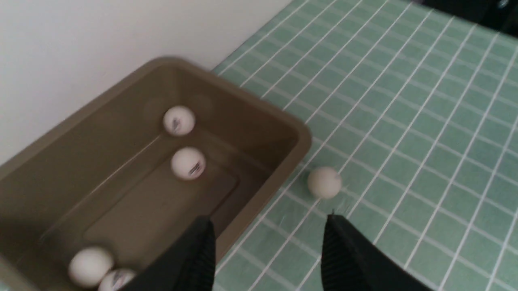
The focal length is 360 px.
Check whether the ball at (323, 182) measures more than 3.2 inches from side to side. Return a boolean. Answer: False
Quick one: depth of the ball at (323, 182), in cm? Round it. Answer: 43
